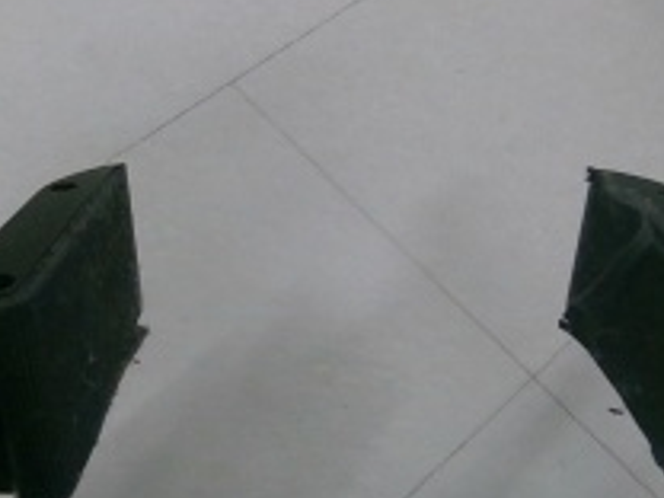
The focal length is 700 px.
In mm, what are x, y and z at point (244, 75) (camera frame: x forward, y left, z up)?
(162, 21, 40)

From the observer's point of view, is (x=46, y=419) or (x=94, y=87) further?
(x=94, y=87)

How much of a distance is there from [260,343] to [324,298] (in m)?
0.016

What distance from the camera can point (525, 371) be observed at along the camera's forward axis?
0.131 m

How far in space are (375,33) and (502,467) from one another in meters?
0.104

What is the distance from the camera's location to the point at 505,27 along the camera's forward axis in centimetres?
17.2

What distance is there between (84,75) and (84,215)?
3.20 inches

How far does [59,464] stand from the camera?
8.1cm

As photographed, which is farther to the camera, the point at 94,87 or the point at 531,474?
the point at 94,87

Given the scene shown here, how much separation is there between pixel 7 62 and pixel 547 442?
0.471 ft

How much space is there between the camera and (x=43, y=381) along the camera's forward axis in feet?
0.251

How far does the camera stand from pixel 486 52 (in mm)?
168

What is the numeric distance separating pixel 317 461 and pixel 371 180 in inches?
2.38

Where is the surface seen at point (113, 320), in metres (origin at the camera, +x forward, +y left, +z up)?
(0.100, 0.032, -0.011)

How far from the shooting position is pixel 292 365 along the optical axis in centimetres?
13.0

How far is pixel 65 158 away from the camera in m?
0.149

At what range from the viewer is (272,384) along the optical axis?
0.128m

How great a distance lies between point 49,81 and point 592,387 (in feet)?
0.439

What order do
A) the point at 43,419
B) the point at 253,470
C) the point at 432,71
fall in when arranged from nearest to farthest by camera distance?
the point at 43,419 < the point at 253,470 < the point at 432,71

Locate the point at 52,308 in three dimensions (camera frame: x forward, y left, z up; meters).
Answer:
(0.078, 0.032, -0.007)

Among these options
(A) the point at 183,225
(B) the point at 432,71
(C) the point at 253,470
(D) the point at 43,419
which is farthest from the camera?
(B) the point at 432,71

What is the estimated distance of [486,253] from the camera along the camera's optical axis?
0.143 m

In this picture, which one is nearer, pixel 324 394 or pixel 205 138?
pixel 324 394
